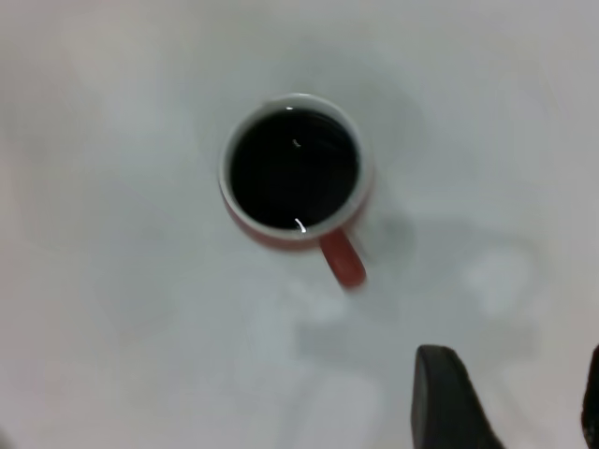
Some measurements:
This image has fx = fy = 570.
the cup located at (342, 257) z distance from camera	34.5 centimetres
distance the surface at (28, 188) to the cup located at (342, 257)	24.0 centimetres
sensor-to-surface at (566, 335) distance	40.3 centimetres
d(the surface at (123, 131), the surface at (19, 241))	11.0 centimetres
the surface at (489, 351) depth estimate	40.4 centimetres
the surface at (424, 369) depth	11.3 centimetres
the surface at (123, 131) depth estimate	41.9 centimetres
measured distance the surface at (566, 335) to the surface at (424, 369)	33.7 centimetres
